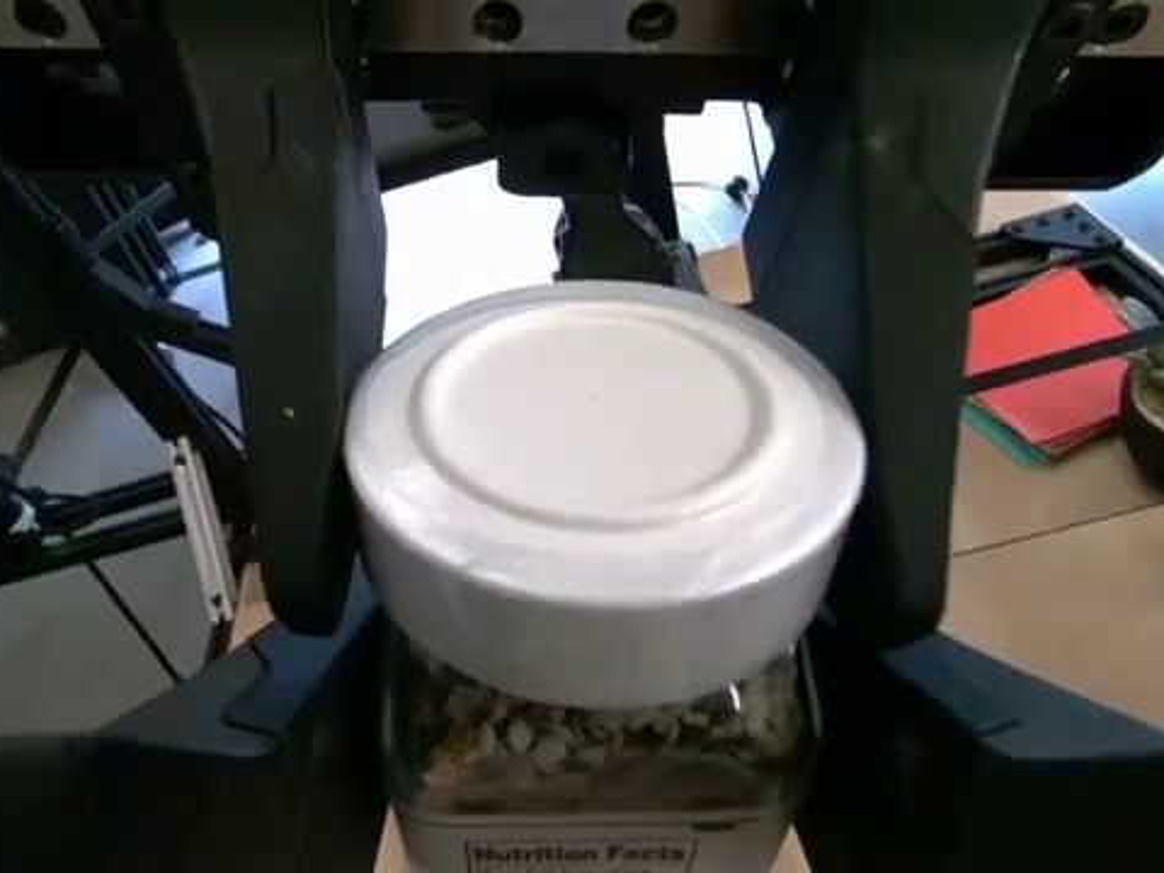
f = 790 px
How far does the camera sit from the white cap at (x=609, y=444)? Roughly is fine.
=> Roughly 7 cm from the viewpoint.
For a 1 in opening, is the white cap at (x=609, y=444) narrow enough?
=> no
